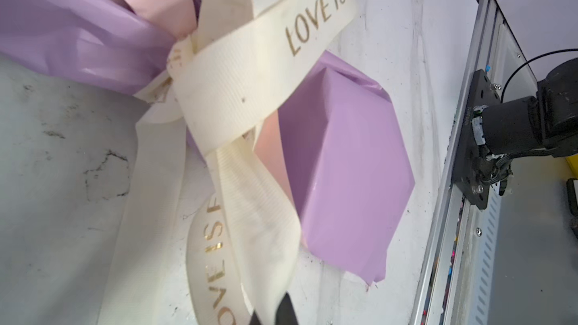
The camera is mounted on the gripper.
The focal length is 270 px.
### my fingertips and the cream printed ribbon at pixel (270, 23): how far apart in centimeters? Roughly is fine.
9

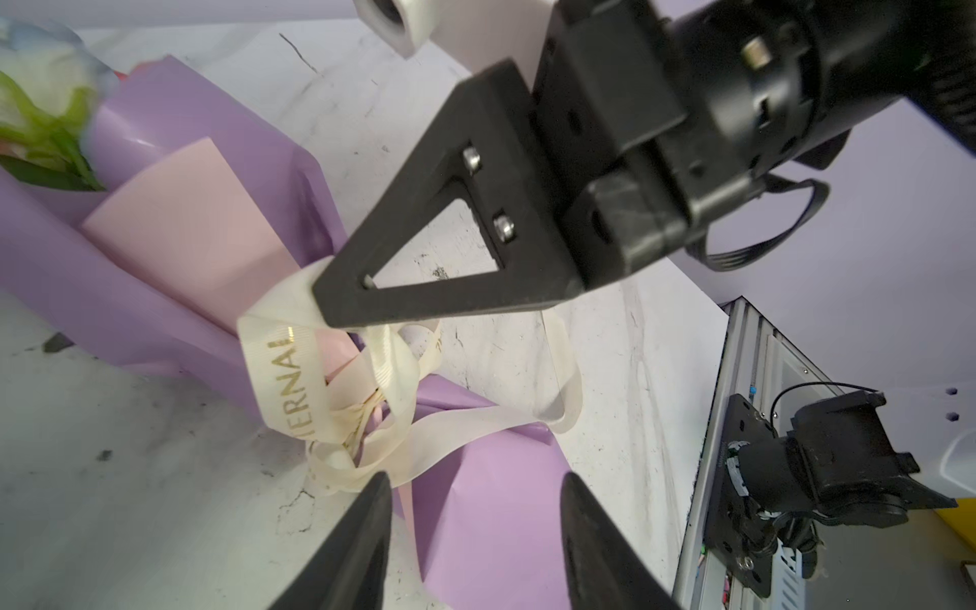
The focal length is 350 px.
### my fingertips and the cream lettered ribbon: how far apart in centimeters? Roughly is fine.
9

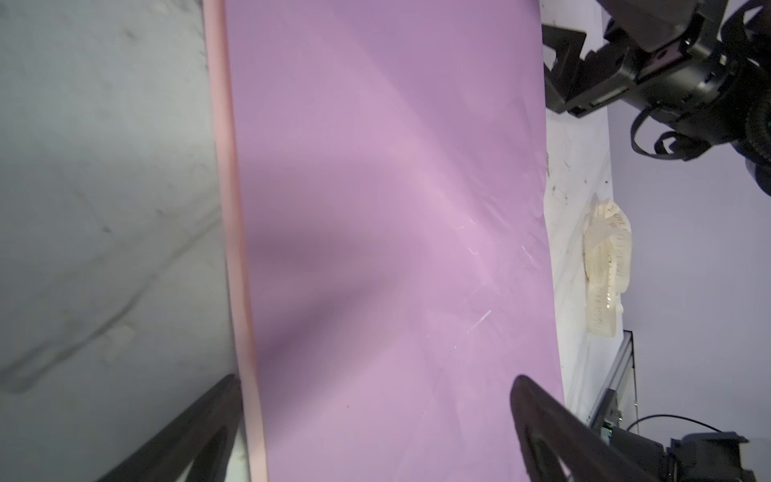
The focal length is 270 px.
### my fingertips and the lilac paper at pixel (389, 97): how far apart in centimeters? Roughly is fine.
12

